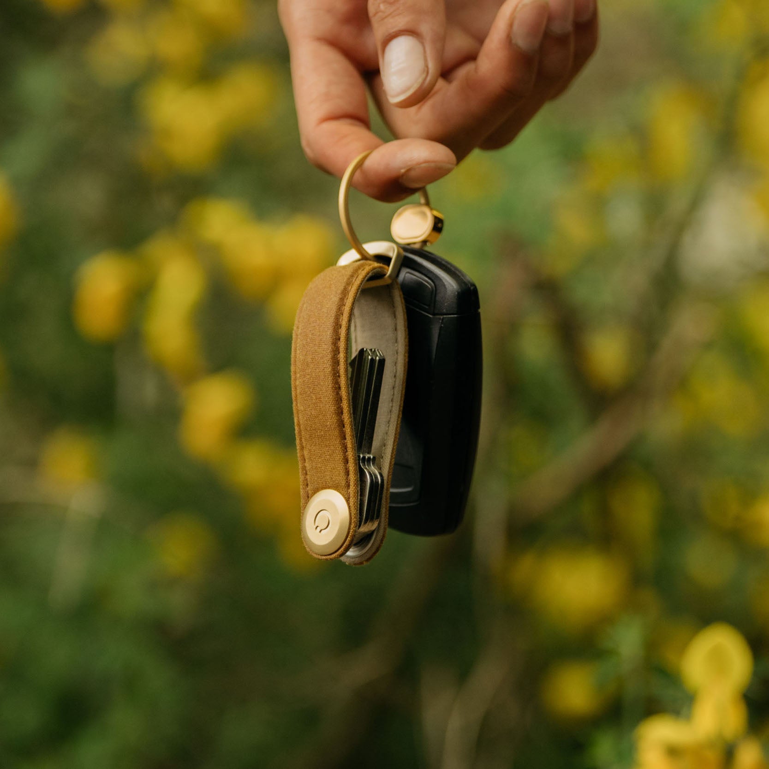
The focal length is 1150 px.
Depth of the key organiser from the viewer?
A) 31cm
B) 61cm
A
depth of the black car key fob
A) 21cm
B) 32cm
B
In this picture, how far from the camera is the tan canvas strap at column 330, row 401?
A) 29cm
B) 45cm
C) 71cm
A
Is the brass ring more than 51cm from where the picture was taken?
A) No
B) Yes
A
